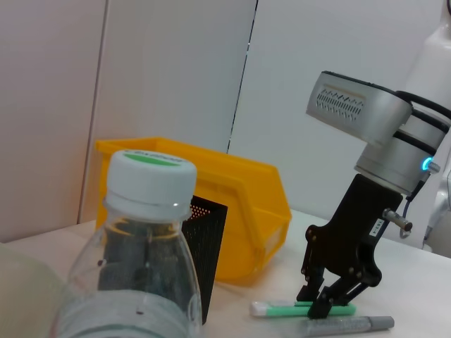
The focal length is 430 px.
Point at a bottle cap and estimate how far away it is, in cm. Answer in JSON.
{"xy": [151, 184], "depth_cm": 14.4}
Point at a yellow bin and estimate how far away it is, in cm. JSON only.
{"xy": [244, 243], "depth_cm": 44.2}
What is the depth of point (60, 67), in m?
0.476
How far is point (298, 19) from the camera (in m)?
0.826
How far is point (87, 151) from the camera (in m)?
0.544
